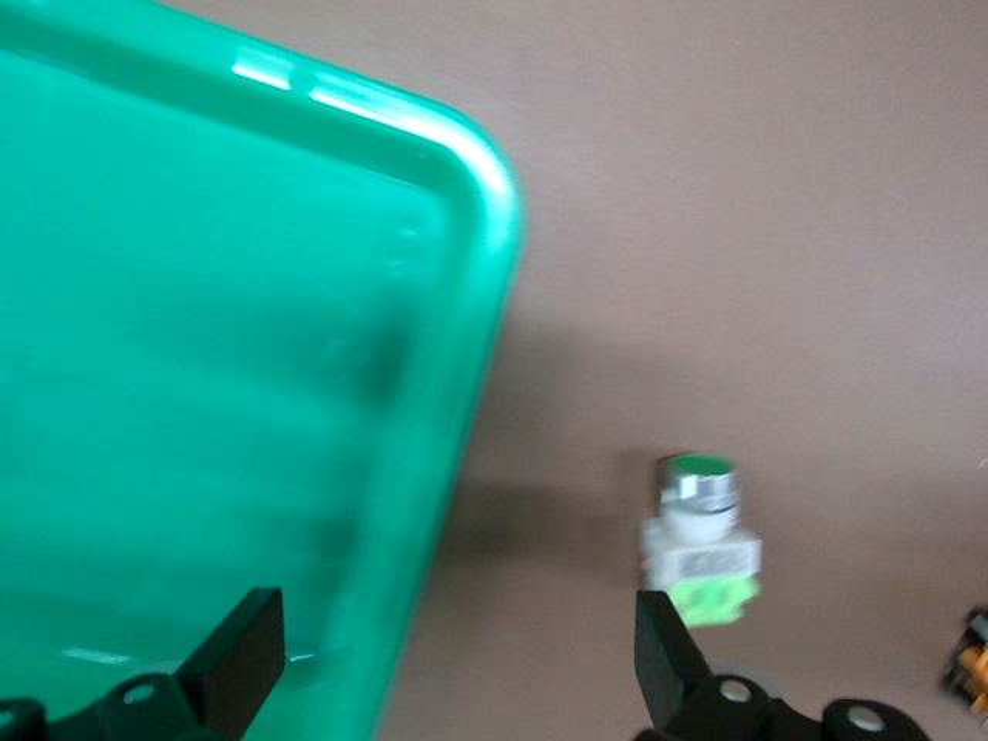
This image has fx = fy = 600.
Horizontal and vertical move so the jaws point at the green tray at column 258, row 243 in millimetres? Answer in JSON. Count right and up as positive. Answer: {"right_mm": -75, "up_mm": 105}
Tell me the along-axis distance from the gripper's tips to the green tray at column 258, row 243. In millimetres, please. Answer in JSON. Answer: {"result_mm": 56}
